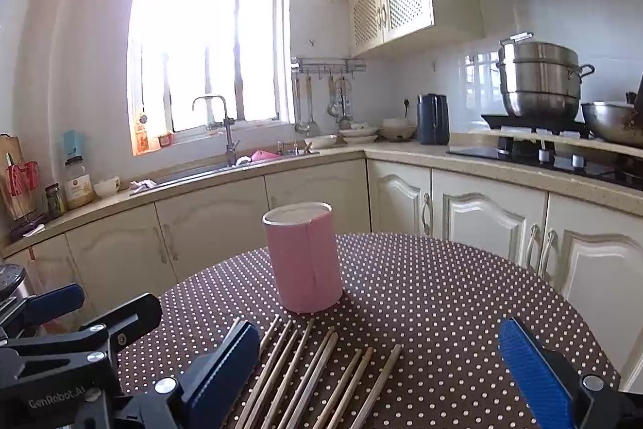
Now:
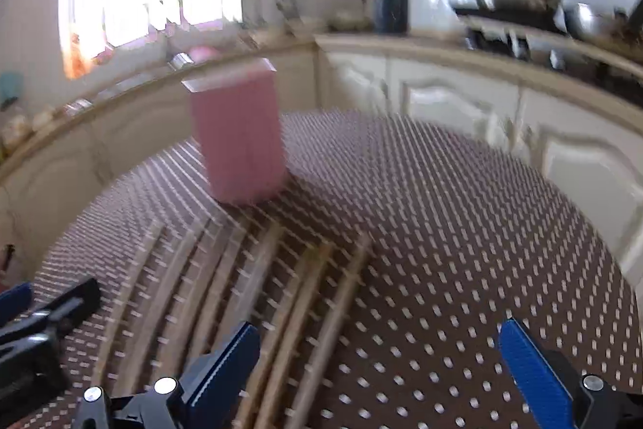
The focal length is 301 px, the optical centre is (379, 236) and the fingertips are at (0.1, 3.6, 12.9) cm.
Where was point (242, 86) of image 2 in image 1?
[307, 224]
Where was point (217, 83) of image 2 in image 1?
[287, 219]
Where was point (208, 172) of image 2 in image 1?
[277, 284]
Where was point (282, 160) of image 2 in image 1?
[338, 283]
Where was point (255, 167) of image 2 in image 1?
[317, 287]
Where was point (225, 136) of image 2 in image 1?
[295, 263]
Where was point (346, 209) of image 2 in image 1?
[385, 323]
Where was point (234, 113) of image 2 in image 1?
[302, 247]
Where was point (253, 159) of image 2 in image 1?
[316, 282]
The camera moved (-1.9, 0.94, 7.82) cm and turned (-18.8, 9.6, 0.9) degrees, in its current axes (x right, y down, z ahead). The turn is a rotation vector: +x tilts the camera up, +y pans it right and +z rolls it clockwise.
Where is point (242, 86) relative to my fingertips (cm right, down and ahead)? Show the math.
In image 1: (307, 224)
Lens distortion: too large to triangulate
Depth by eye ≈ 18.6 cm
Right of the camera ≈ -10.3 cm
Down from the camera ≈ -11.2 cm
From the fingertips = (right, down, depth) − fingertips = (-10.3, -11.2, 18.6) − (0.1, 3.6, 12.9) = (-10.4, -14.8, 5.7) cm
Is that point where the fingertips would close? no
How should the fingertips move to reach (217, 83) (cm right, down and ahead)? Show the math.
In image 1: (287, 219)
Lens distortion: too large to triangulate
Depth by eye ≈ 18.0 cm
Right of the camera ≈ -12.2 cm
Down from the camera ≈ -11.5 cm
From the fingertips = (right, down, depth) − fingertips = (-12.2, -11.5, 18.0) − (0.1, 3.6, 12.9) = (-12.3, -15.1, 5.1) cm
Is that point where the fingertips would close? no
